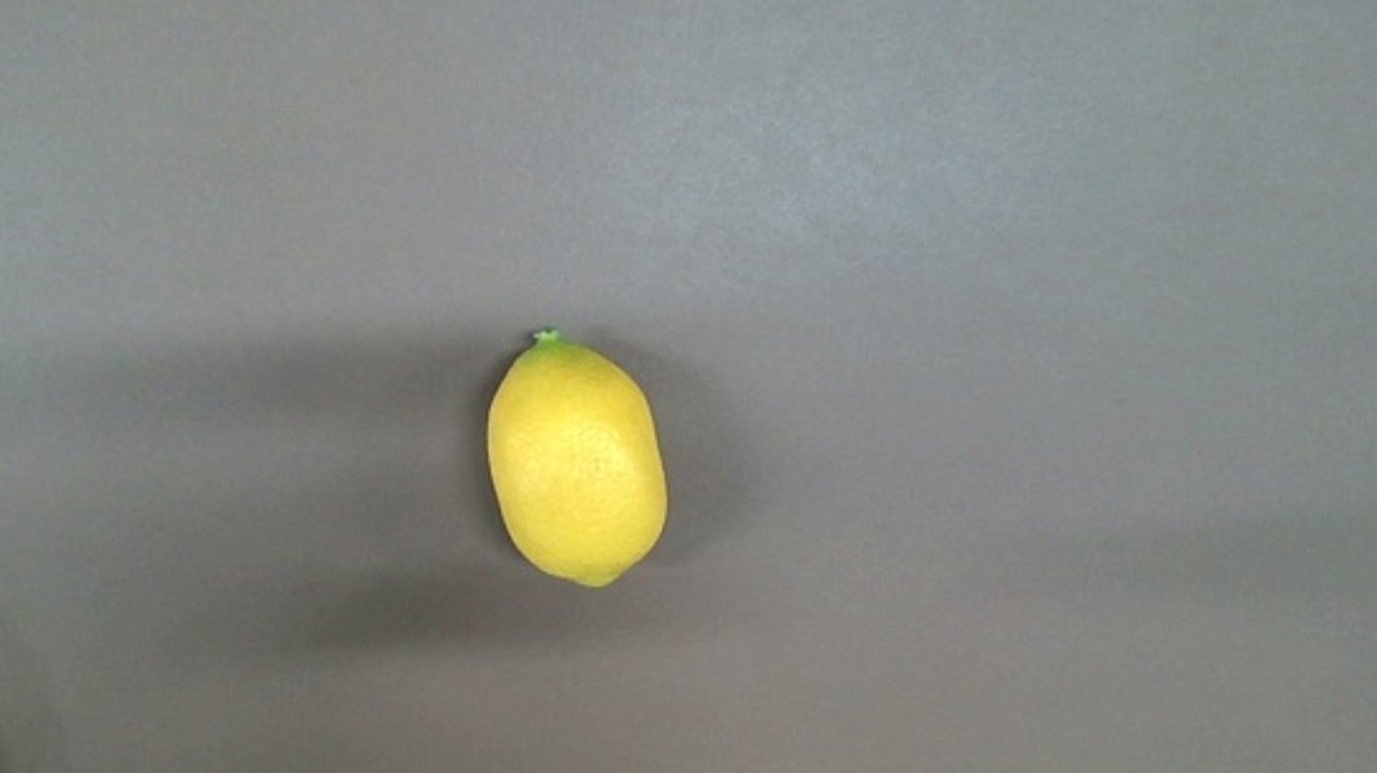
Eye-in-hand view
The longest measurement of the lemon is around 94 mm.
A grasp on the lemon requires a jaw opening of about 58 mm.
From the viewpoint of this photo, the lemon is 323 mm away.
